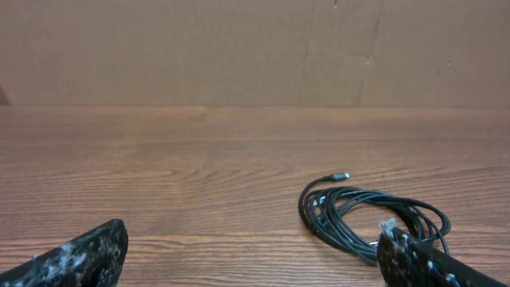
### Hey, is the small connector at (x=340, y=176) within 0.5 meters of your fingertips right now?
Yes.

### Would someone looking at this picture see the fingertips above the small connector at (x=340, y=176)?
No.

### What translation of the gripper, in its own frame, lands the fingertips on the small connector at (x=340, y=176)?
Right by 0.125 meters, down by 0.138 meters and forward by 0.250 meters.

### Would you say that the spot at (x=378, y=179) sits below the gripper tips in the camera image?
No.

